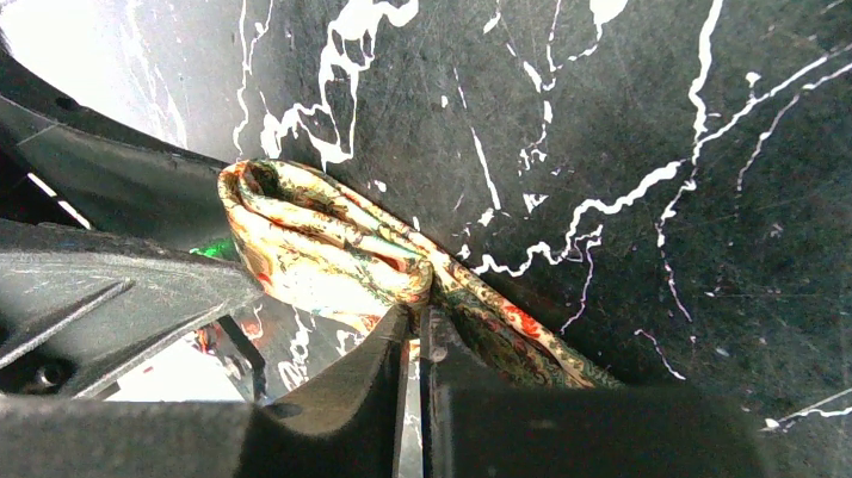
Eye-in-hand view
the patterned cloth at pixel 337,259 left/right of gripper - Left.
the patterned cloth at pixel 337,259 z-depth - 14cm.
